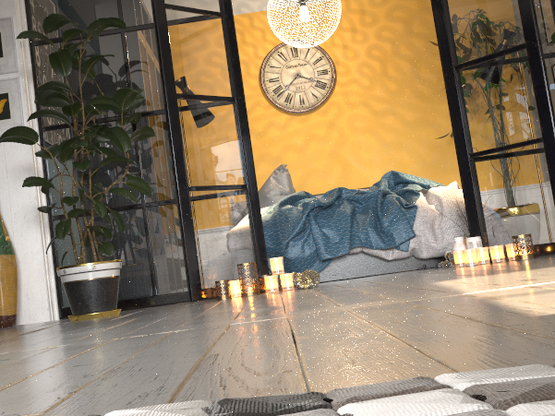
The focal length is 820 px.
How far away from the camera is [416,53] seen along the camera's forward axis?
7897 mm

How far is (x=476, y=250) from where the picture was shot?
4803mm

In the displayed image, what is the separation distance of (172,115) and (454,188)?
2105 millimetres

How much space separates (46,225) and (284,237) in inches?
61.4

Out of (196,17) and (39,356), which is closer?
(39,356)

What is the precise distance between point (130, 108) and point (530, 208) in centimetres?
241

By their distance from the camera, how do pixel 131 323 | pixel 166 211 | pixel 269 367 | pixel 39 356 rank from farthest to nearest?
1. pixel 166 211
2. pixel 131 323
3. pixel 39 356
4. pixel 269 367

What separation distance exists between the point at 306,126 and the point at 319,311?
18.5 ft

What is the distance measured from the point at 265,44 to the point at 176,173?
3553 millimetres

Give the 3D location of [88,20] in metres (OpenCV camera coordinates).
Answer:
(-1.23, -1.22, 5.20)

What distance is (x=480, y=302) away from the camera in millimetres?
1875

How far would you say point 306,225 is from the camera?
5.54 meters

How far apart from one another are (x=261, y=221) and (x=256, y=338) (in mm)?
3439

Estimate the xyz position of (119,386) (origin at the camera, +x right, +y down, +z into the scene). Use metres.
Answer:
(-0.22, 0.25, 1.13)

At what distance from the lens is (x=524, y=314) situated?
1453 millimetres

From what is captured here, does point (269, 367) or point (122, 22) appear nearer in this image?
point (269, 367)

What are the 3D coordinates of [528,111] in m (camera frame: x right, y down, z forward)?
(1.44, -0.56, 4.82)

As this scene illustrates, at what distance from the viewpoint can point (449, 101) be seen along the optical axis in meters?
5.17

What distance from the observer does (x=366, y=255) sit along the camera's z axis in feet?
18.3

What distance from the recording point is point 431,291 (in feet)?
8.47

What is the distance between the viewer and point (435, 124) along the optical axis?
309 inches

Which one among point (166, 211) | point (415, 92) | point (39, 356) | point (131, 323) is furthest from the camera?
point (415, 92)
